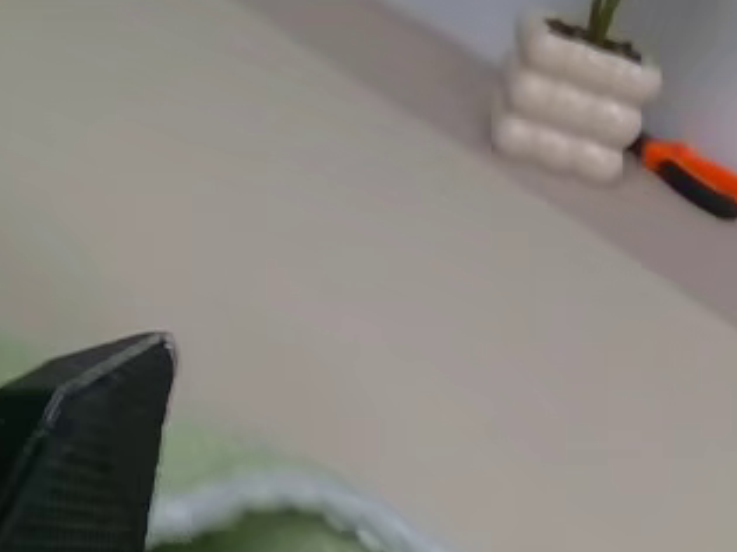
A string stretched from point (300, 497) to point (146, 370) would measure 0.152 metres.
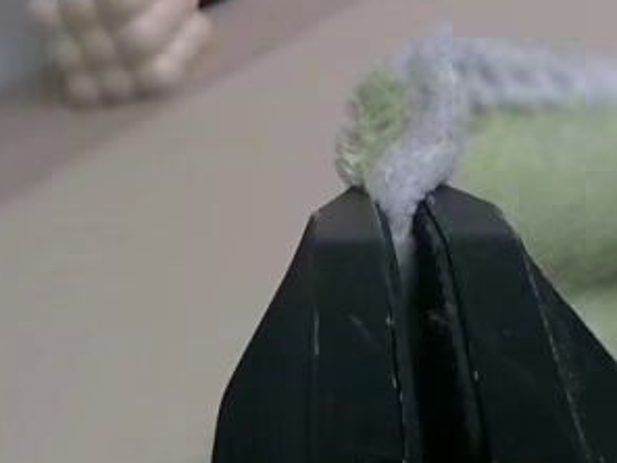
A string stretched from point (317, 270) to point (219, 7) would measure 0.581 metres.
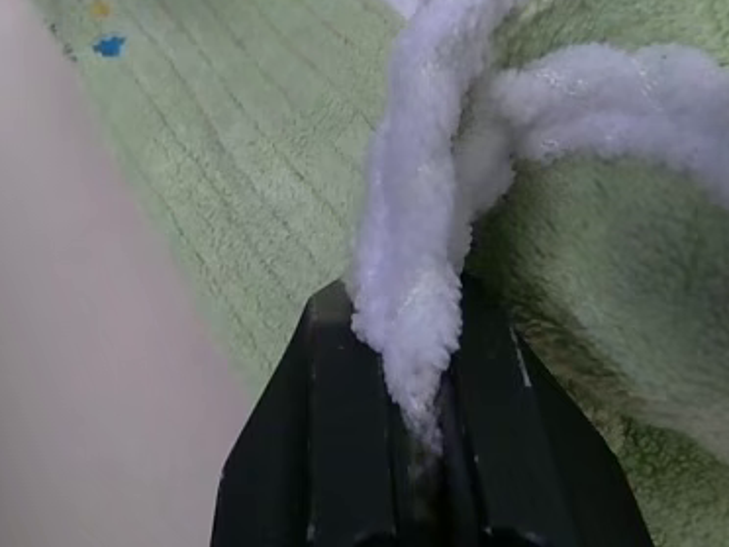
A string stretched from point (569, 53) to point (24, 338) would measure 0.187 metres.
